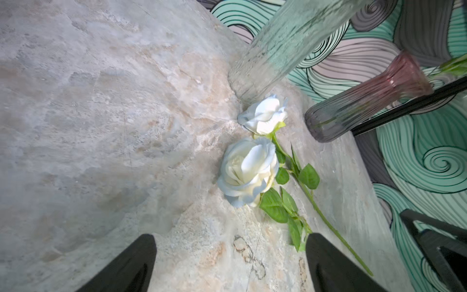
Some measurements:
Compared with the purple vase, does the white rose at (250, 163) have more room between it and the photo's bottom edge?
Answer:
No.
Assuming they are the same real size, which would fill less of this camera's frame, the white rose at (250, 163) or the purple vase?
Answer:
The purple vase.
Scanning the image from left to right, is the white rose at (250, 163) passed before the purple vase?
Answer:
Yes.
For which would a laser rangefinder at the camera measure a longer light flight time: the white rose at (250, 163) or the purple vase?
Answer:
The purple vase.
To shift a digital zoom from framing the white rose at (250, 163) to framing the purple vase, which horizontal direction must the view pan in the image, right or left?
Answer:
Right.
